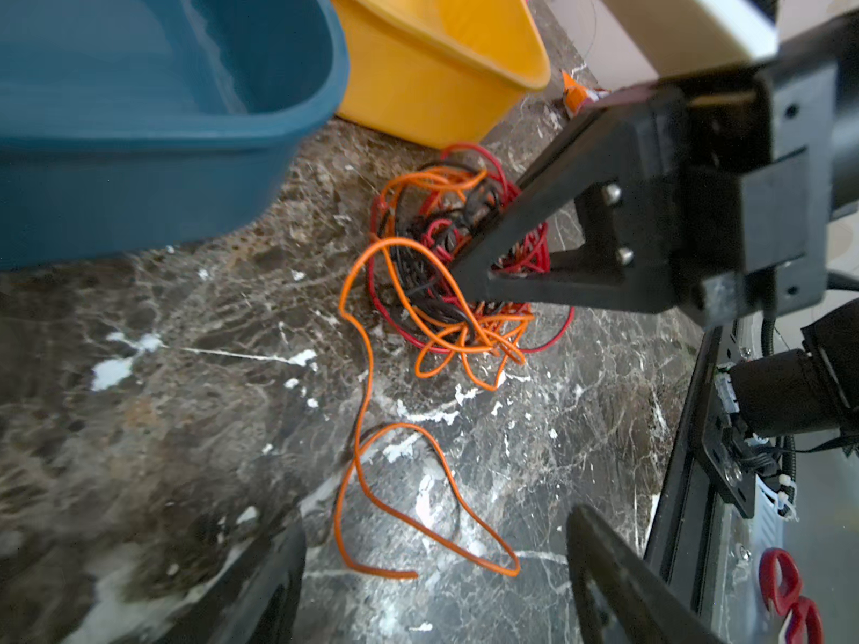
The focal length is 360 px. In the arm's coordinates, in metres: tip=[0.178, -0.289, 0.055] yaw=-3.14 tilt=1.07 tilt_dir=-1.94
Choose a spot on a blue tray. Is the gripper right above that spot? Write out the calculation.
Blue tray: pixel (119, 122)
Where the gripper would land: (358, 530)
Offset right in the picture ≈ -0.084 m
Offset up in the picture ≈ 0.066 m
Picture right, in the arm's axes = (cos(yaw), sin(yaw)) = (cos(-3.14), sin(-3.14)) = (-1.000, -0.002)
Picture up, in the arm's axes = (-sin(yaw), cos(yaw)) = (0.002, -1.000)
Move = offset right · picture right + offset up · picture up = -0.084 · (-1.000, -0.002) + 0.066 · (0.002, -1.000) = (0.084, -0.066) m
New position = tip + move = (0.178, -0.289) + (0.084, -0.066) = (0.262, -0.355) m
Distance to move = √(0.084² + (-0.066)²) = 0.107 m
Lined up (within 0.02 m)? 0.107 ≥ 0.02, so no
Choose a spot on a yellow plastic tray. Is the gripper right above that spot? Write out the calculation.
Yellow plastic tray: pixel (448, 61)
Where the gripper would land: (358, 530)
Offset right in the picture ≈ 0.000 m
Offset up in the picture ≈ 0.178 m
Picture right, in the arm's axes = (cos(yaw), sin(yaw)) = (cos(-3.14), sin(-3.14)) = (-1.000, -0.002)
Picture up, in the arm's axes = (-sin(yaw), cos(yaw)) = (0.002, -1.000)
Move = offset right · picture right + offset up · picture up = 0.000 · (-1.000, -0.002) + 0.178 · (0.002, -1.000) = (0.000, -0.178) m
New position = tip + move = (0.178, -0.289) + (0.000, -0.178) = (0.178, -0.467) m
Distance to move = √(0.000² + (-0.178)²) = 0.178 m
Lined up (within 0.02 m)? 0.178 ≥ 0.02, so no
